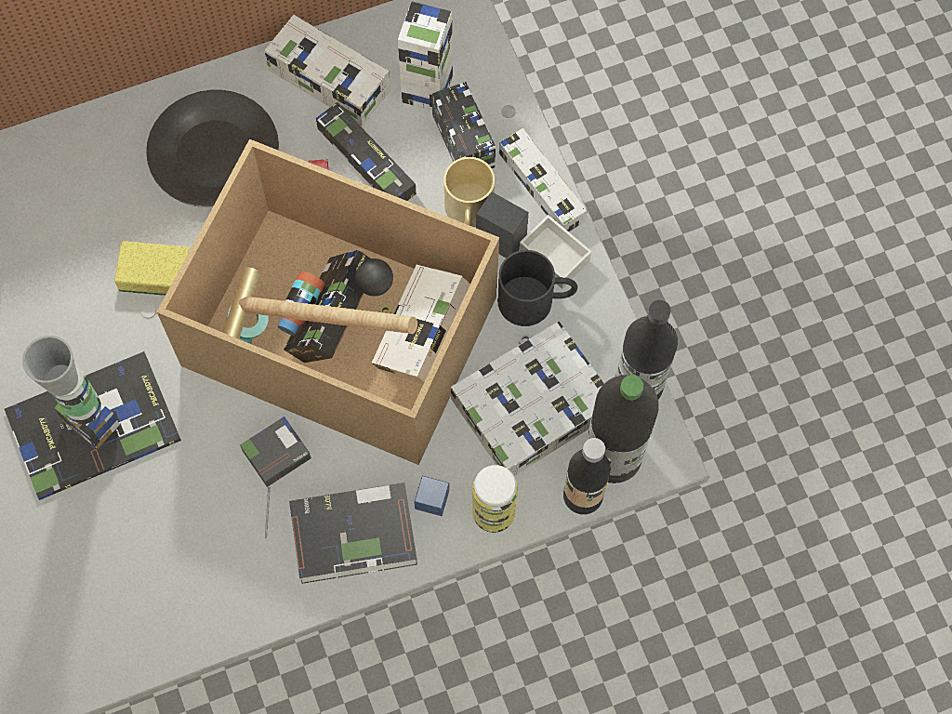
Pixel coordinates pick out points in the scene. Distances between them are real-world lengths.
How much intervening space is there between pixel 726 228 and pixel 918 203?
1.371ft

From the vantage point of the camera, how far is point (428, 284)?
8.365ft

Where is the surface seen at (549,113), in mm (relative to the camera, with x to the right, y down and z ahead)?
(161, -531, 3698)

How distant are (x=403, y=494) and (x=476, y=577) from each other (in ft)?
2.860

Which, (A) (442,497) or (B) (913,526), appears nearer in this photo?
(A) (442,497)

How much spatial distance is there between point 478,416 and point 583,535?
911 millimetres

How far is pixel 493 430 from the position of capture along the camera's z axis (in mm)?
2509

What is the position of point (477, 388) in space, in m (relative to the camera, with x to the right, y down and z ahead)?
(0.002, 0.047, 2.533)

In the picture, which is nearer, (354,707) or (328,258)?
(328,258)

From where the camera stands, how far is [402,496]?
2497 millimetres

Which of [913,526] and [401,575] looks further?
[913,526]

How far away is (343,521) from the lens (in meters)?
2.484

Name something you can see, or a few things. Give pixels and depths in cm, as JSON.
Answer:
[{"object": "mug", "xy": [528, 287], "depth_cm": 265.0}, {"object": "plate", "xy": [204, 143], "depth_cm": 273.6}]

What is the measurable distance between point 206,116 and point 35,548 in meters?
0.748

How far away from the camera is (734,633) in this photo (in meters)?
3.296

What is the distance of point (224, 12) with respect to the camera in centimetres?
268.6

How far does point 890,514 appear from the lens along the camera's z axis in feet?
11.097

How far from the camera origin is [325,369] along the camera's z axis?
2.601 metres
